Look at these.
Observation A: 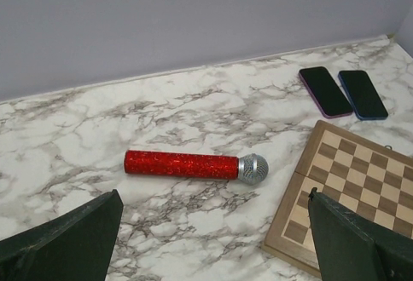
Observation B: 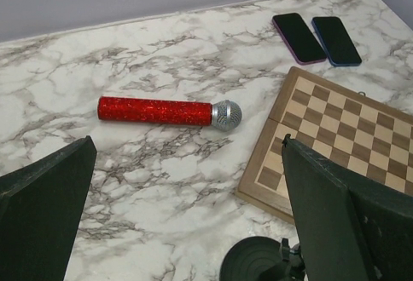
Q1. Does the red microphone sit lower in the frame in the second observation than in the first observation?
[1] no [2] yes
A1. [1]

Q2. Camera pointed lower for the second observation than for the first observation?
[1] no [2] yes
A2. [2]

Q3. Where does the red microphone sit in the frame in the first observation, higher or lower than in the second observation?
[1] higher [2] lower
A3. [2]

